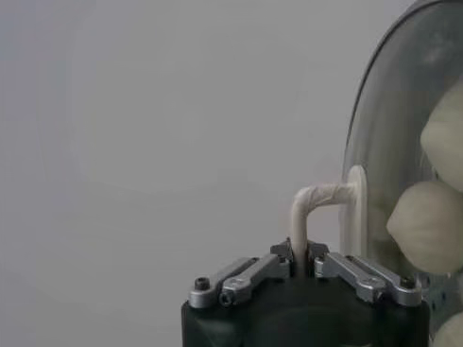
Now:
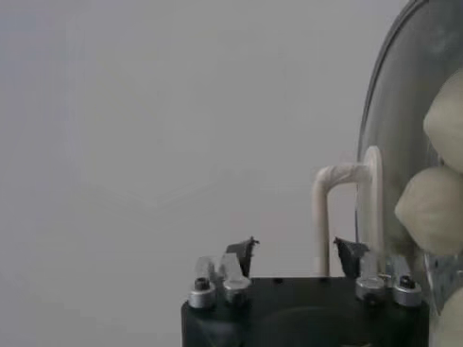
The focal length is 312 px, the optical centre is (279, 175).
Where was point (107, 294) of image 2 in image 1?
[83, 302]
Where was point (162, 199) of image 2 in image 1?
[142, 202]
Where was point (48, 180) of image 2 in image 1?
[20, 181]
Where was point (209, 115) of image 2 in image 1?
[193, 116]
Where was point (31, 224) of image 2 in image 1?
[0, 228]
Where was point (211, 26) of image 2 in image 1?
[196, 21]
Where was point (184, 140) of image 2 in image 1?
[167, 141]
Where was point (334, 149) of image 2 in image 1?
[324, 153]
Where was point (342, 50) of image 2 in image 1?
[333, 50]
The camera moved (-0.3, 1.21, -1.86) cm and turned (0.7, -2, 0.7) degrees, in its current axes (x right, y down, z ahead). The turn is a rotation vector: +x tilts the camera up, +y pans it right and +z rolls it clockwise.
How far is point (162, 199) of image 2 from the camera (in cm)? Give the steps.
In image 1: (142, 202)
Lens distortion: small
Corrected for the turn = (142, 202) rotated by (-0.7, 2, -0.7) degrees = (155, 207)
Shift in y = 207 - 199 = 8 px, too small to triangulate
Depth ≈ 50.7 cm
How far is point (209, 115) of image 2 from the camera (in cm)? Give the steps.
In image 1: (193, 116)
Lens distortion: small
Corrected for the turn = (193, 116) rotated by (-0.7, 2, -0.7) degrees = (204, 121)
Shift in y = 121 - 115 = 6 px, too small to triangulate
Depth ≈ 50.7 cm
